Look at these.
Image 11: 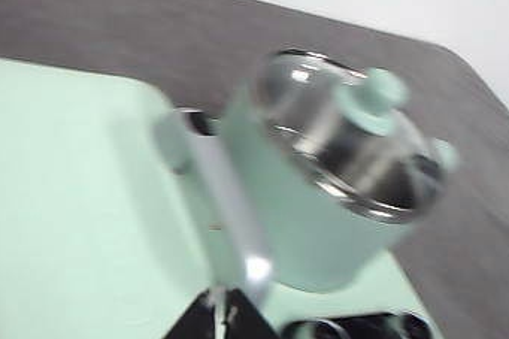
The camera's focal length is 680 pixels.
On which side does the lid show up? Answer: right
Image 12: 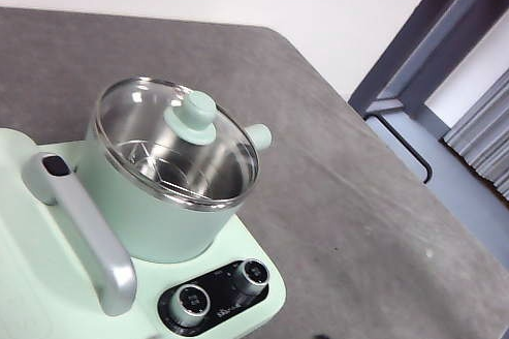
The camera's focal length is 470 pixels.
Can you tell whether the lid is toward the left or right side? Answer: left
